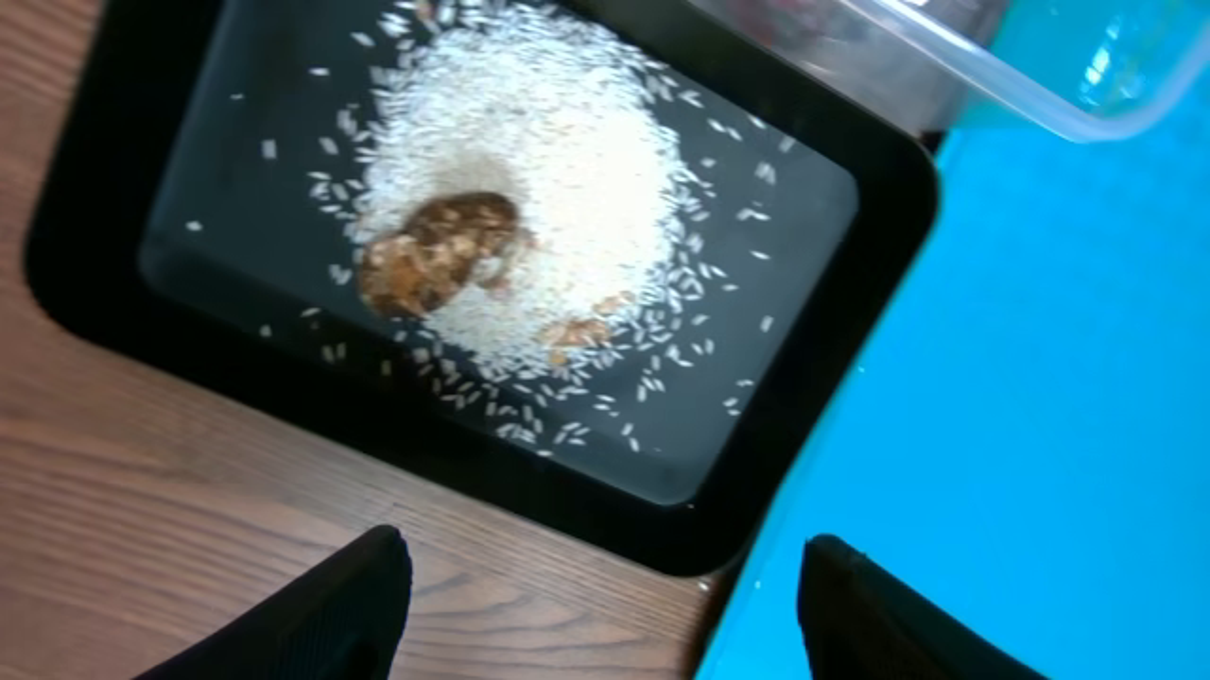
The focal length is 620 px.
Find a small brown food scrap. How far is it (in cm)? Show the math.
Location: (456, 246)
Opposite edges: (360, 280), (517, 225)
Size in pixels = √((517 - 360)² + (280 - 225)²) = 166 px
Physical size ≈ 6.3 cm
Depth = focal length × physical size / size in pixels = 620 × 6.3 / 166 = 23.5 cm
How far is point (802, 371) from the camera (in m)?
0.252
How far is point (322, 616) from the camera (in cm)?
6.7
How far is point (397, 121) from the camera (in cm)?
22.9
